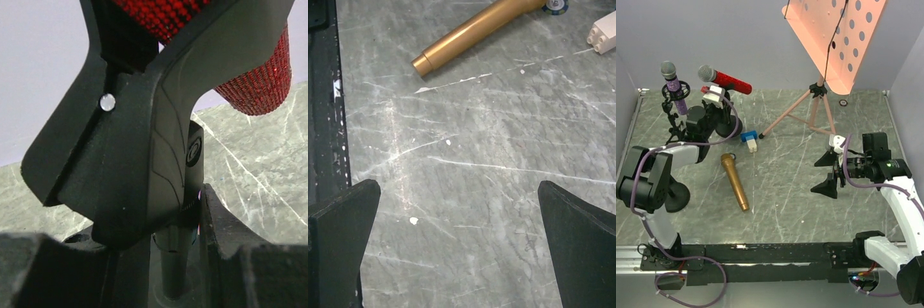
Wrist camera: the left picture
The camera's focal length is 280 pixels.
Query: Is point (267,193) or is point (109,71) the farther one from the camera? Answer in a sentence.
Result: That's point (267,193).
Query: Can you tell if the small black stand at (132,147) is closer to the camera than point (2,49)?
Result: yes
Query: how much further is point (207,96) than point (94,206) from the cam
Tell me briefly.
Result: 0.366 metres.
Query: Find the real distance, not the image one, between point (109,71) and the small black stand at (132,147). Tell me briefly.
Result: roughly 0.022 metres
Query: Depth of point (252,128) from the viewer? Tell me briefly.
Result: Close to 0.417 metres.
